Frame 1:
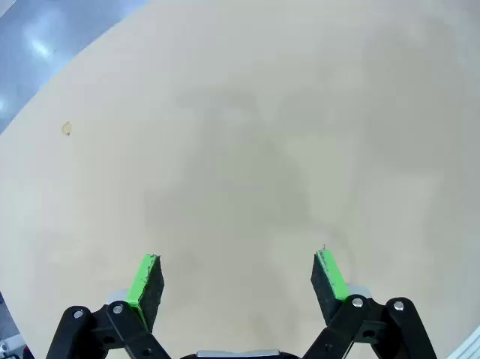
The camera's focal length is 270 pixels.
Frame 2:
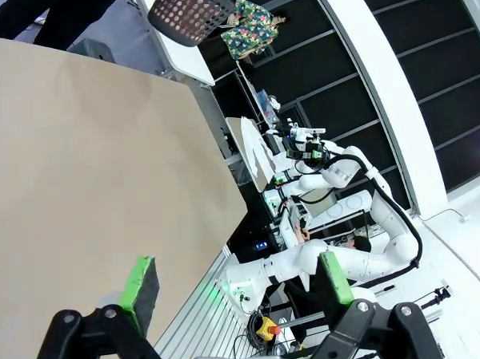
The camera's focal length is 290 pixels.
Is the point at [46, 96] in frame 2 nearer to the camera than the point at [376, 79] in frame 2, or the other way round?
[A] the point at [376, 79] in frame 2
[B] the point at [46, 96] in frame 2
[B] the point at [46, 96] in frame 2
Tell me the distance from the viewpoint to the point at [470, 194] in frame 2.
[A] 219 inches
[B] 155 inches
[B] 155 inches
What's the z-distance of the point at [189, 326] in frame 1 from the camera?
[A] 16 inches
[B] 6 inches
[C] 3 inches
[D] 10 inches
[D] 10 inches
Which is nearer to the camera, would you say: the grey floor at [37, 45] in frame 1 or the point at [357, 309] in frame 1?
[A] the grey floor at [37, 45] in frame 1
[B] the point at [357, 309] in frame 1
[B] the point at [357, 309] in frame 1
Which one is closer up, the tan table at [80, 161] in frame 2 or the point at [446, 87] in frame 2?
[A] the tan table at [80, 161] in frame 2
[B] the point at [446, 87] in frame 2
[A] the tan table at [80, 161] in frame 2
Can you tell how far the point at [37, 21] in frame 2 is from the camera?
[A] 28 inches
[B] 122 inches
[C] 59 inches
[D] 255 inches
[C] 59 inches
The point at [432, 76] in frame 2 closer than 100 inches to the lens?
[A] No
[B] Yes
[A] No
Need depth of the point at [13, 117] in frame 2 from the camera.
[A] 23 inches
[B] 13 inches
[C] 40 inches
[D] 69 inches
[B] 13 inches
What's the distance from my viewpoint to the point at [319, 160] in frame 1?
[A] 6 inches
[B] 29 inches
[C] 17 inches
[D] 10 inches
[D] 10 inches
